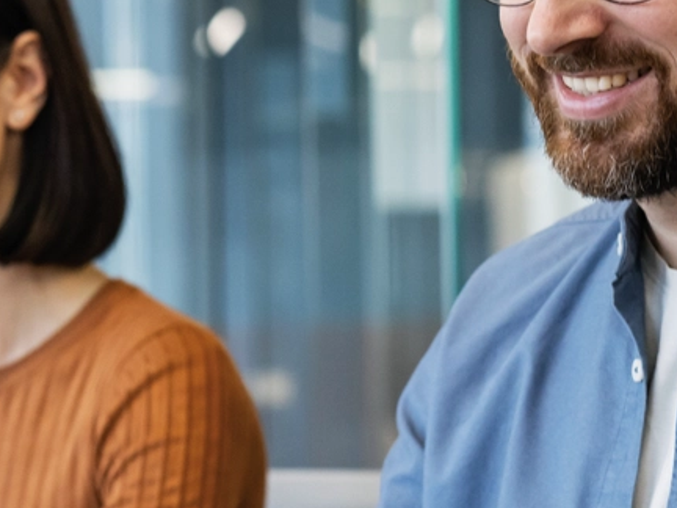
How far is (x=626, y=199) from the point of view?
116cm

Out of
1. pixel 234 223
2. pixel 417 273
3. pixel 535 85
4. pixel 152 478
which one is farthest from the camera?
pixel 234 223

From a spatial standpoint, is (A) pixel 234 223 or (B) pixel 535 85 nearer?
(B) pixel 535 85

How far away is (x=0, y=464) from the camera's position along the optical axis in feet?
5.10

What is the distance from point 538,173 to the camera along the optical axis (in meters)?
2.44

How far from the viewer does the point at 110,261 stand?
4.20m

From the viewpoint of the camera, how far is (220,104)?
13.9 ft

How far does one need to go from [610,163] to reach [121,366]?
54 centimetres

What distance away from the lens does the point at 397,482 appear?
51.3 inches

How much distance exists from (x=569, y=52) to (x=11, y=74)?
2.22 ft

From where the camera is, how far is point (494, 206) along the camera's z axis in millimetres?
2551

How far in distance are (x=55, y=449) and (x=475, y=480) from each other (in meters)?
0.43

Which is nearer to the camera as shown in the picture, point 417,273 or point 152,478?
point 152,478

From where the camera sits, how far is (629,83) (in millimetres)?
1080

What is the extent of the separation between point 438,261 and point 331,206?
2.18 ft

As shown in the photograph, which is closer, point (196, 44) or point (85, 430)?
point (85, 430)

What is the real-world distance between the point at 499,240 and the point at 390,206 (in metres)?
0.86

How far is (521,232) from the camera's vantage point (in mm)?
2502

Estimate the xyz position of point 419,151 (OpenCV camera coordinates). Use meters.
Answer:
(0.14, -0.18, 3.31)

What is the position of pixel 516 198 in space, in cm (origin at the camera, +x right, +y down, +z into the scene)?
(23, -7, 253)

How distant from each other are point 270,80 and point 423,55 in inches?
35.4

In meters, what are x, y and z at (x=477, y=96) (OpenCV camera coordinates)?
(0.18, -0.21, 2.60)

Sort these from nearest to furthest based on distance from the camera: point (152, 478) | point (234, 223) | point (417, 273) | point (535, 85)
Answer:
point (535, 85) → point (152, 478) → point (417, 273) → point (234, 223)
